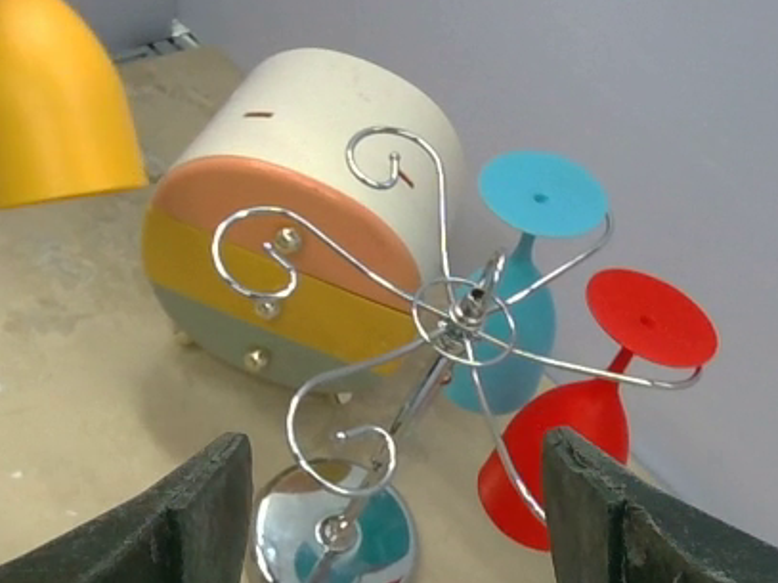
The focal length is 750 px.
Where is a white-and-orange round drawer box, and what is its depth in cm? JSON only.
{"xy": [274, 144], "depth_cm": 52.1}
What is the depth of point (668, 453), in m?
0.774
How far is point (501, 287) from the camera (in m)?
0.475
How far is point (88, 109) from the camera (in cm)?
35.3
